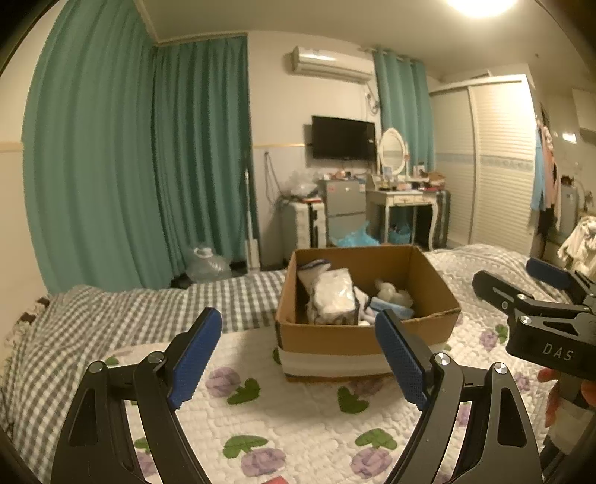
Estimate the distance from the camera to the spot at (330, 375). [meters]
0.25 m
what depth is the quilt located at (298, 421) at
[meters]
0.22 m
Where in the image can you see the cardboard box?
(367, 337)
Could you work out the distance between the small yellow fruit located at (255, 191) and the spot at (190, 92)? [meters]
small yellow fruit not visible
